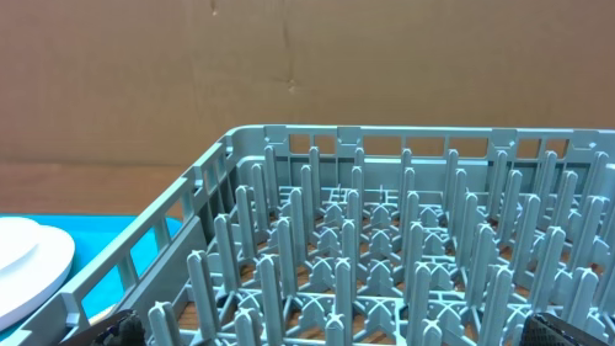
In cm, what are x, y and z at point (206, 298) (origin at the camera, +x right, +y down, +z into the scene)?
(-7.7, 9.6, 30.6)

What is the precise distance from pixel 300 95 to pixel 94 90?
0.332 m

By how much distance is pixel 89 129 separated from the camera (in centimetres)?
68.3

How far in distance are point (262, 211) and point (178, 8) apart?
321 mm

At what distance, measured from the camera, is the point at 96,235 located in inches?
18.89

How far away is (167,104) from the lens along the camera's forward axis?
63.8cm

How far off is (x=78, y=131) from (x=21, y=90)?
10.5 centimetres

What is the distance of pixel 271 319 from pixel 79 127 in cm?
55.5

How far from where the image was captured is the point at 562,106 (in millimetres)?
529

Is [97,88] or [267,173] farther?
[97,88]

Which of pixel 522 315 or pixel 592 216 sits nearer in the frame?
pixel 522 315

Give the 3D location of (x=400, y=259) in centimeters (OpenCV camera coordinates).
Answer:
(9.3, 8.6, 39.1)

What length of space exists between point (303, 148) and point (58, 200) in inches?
14.30

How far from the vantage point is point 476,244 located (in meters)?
0.312

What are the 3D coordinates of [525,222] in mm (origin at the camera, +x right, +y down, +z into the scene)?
(196, 44, 343)

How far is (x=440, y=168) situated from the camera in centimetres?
47.6

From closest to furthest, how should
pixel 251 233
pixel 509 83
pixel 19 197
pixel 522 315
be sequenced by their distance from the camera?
1. pixel 522 315
2. pixel 251 233
3. pixel 509 83
4. pixel 19 197

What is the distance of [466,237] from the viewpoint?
0.364 meters

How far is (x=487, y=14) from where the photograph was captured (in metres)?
0.505

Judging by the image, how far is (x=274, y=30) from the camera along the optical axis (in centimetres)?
56.5

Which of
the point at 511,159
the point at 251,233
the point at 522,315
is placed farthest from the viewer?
the point at 511,159

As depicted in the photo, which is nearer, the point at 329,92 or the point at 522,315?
the point at 522,315

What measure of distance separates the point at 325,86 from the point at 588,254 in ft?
1.267
